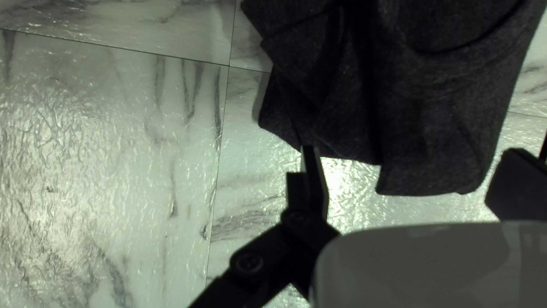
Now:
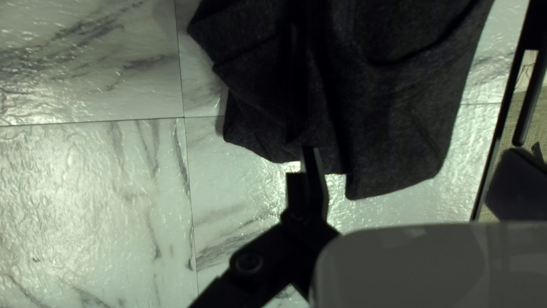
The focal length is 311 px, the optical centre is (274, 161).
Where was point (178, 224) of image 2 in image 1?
[202, 182]
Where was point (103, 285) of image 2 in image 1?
[110, 235]
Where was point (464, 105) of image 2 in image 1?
[511, 113]
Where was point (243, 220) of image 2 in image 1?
[268, 193]
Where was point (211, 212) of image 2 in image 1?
[237, 176]
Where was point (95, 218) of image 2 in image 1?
[120, 155]
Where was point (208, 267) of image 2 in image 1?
[223, 239]
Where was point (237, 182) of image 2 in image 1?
[269, 148]
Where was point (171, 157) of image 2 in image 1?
[209, 105]
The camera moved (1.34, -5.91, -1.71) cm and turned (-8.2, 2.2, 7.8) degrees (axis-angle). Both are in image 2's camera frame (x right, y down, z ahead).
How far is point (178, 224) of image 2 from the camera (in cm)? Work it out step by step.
Match in image 1: (202, 182)
Lens distortion: small
Without the rotation = (202, 182) rotated by (8.2, -2.2, -7.8) degrees = (190, 148)
Shift in y = 148 - 224 = -76 px
Pixels from centre = 148 - 161 = -13 px
Depth = (focal length * move down - pixels from centre * move ahead) / shift = (311 * (-5.91) - (-13) * (-1.71)) / (-76) = (-1838.01 - 22.23) / (-76) = -1860.24 / (-76) = 24.5 cm
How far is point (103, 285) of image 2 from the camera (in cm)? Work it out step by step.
Match in image 1: (110, 235)
Lens distortion: small
Without the rotation = (110, 235) rotated by (8.2, -2.2, -7.8) degrees = (108, 212)
Shift in y = 212 - 285 = -73 px
Pixels from centre = 212 - 161 = 51 px
Depth = (focal length * move down - pixels from centre * move ahead) / shift = (311 * (-5.91) - 51 * (-1.71)) / (-73) = (-1838.01 - (-87.21)) / (-73) = -1750.8 / (-73) = 24.0 cm
